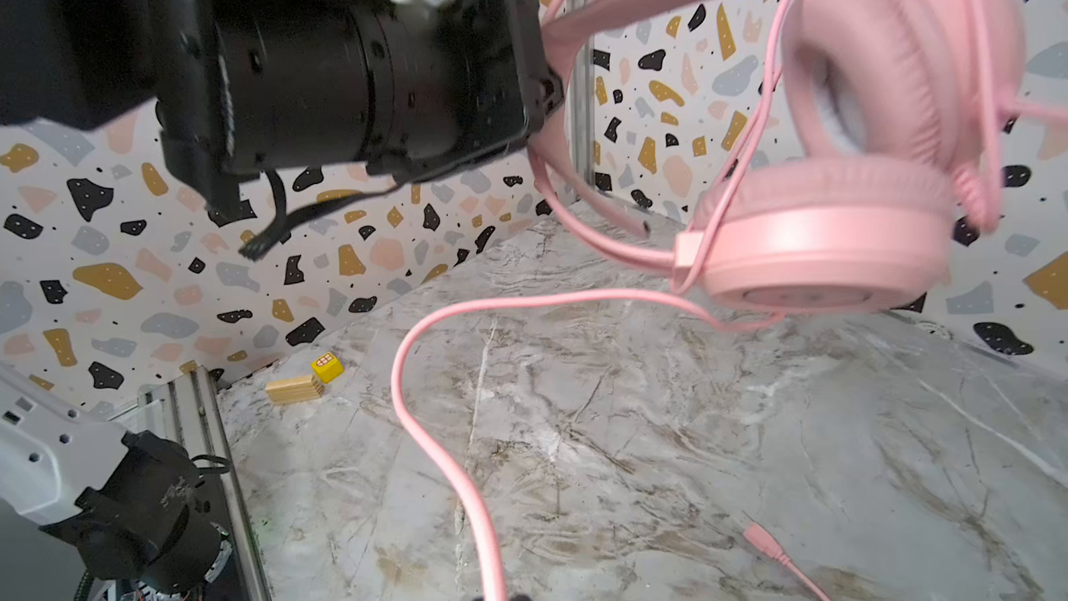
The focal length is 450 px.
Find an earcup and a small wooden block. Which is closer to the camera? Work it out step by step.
Earcup: at (834, 233), depth: about 17.7 cm
Small wooden block: at (298, 389), depth: about 56.6 cm
Comparison: 17.7 < 56.6
Closer to the camera: earcup
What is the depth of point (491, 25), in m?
0.187
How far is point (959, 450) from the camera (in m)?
0.407
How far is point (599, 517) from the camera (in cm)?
41.4
